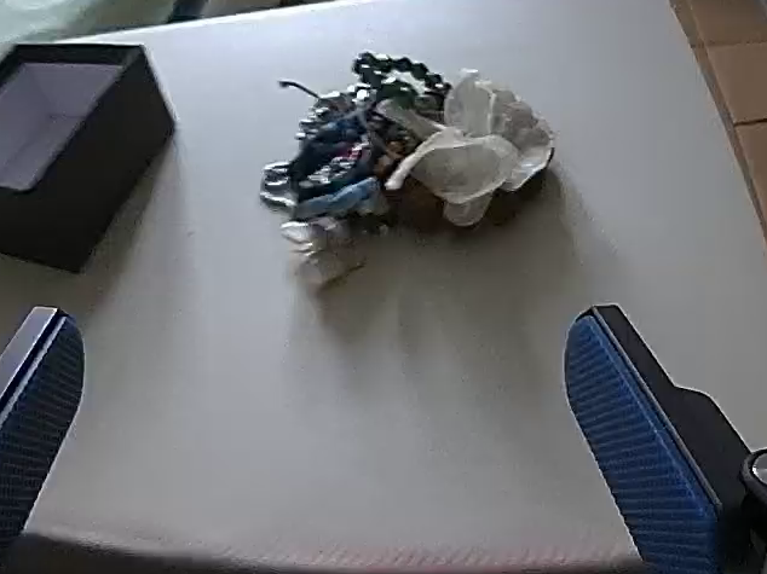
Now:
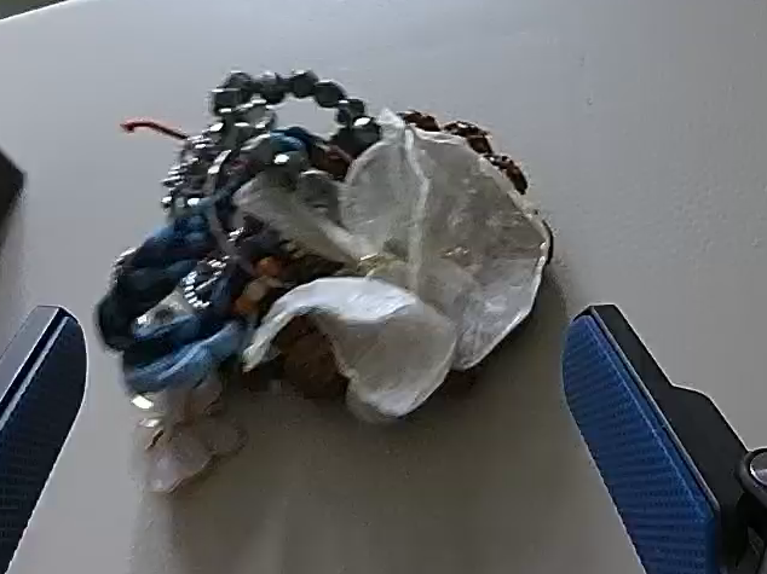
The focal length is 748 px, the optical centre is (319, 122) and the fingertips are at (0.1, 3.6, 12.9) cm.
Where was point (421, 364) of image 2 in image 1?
[489, 182]
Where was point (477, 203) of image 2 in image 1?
[516, 116]
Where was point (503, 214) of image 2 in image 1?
[529, 126]
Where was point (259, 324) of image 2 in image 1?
[390, 175]
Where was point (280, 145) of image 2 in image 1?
[403, 84]
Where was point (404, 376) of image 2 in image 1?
[479, 189]
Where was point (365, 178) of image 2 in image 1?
[459, 94]
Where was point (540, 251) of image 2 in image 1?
[548, 145]
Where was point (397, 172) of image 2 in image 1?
[476, 93]
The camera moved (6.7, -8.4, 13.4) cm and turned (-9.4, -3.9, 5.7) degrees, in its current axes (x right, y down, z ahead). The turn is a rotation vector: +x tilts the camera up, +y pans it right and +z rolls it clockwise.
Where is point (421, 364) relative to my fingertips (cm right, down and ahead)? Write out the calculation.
Same point in image 1: (489, 182)
Lens distortion: small
Without the rotation = (489, 182) rotated by (9.4, 3.9, -5.7) degrees = (543, 39)
Disparity in y = 39 - 364 = -325 px
Pixels from centre = 39 - 122 = -83 px
Depth = (focal length * move down - pixels from centre * move ahead) / disparity = (748 * (-8.4) - (-83) * 13.4) / (-325) = (-6283.2 - (-1112.2)) / (-325) = -5171 / (-325) = 15.9 cm
Right of the camera ≈ 2.3 cm
Down from the camera ≈ 5.4 cm
Offset = (right, down, depth) - fingertips = (2.3, 5.4, 15.9) - (0.1, 3.6, 12.9) = (2.2, 1.8, 3.0) cm
Would closing now pinch that exact spot? no
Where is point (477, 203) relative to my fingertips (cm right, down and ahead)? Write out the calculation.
Same point in image 1: (516, 116)
Lens distortion: small
Without the rotation = (516, 116) rotated by (9.4, 3.9, -5.7) degrees = (568, -32)
Disparity in y = -32 - 203 = -235 px
Pixels from centre = -32 - 122 = -154 px
Depth = (focal length * move down - pixels from centre * move ahead) / disparity = (748 * (-8.4) - (-154) * 13.4) / (-235) = (-6283.2 - (-2063.6)) / (-235) = -4219.6 / (-235) = 18.0 cm
Right of the camera = (x - centre x) * depth / focal length = (477 - 319) * 18.0 / 748 = 3.8 cm
Down from the camera = (y - centre y) * depth / focal length = (203 - 122) * 18.0 / 748 = 1.9 cm
Offset = (right, down, depth) - fingertips = (3.8, 1.9, 18.0) - (0.1, 3.6, 12.9) = (3.7, -1.7, 5.1) cm
Would closing now pinch that exact spot? no
